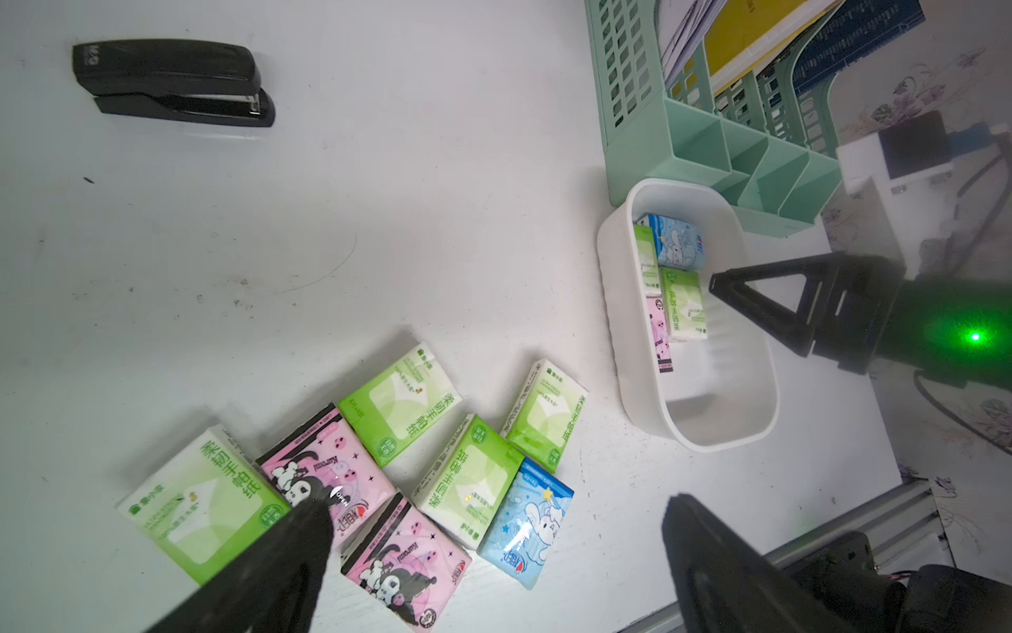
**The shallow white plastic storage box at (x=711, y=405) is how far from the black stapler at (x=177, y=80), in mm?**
Around 531mm

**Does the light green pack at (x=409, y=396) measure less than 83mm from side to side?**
Yep

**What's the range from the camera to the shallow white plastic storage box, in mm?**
Around 387mm

